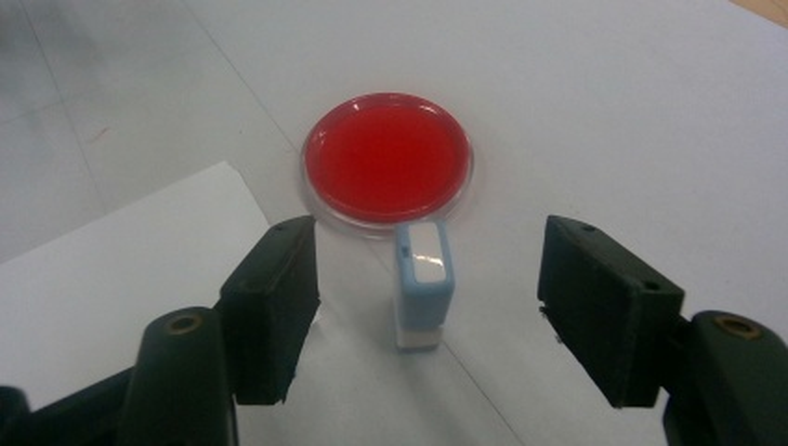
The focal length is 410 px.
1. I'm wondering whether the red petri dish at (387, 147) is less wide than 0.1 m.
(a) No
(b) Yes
(b)
